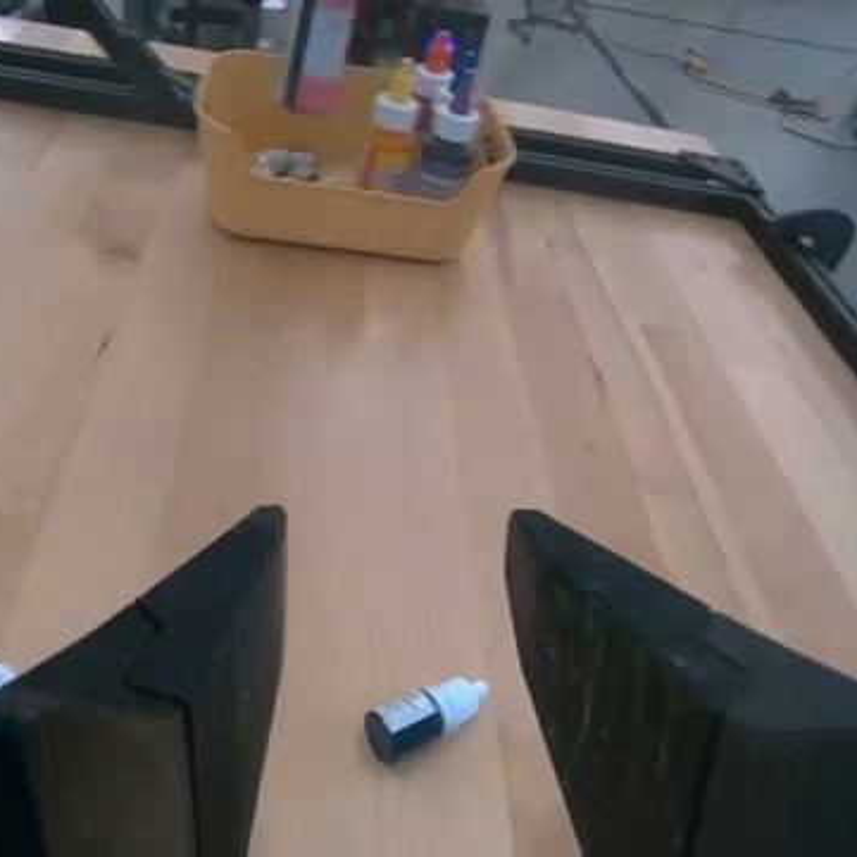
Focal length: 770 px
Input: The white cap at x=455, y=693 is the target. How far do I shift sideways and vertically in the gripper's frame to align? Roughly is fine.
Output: 37mm right and 135mm down
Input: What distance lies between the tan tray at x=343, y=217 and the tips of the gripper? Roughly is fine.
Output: 415mm
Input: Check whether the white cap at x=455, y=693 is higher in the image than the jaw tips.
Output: no
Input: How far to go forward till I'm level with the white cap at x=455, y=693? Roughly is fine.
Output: 132mm
